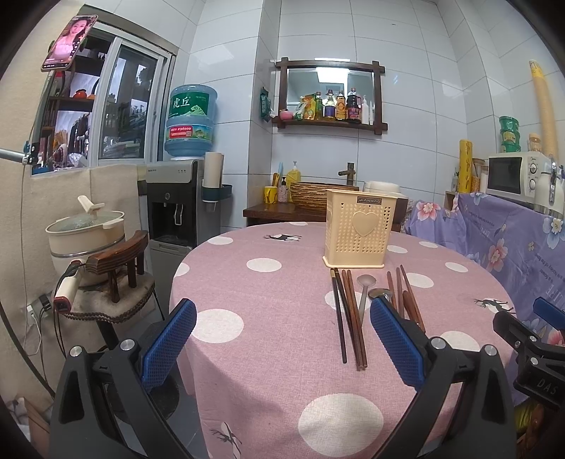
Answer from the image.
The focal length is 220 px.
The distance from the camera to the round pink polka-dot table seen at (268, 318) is 268 millimeters.
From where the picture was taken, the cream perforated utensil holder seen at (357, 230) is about 409 millimeters away.
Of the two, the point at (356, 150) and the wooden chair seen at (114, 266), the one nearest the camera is the wooden chair seen at (114, 266).
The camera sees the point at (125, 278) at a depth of 491 millimeters.
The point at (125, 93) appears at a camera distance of 765 millimeters.
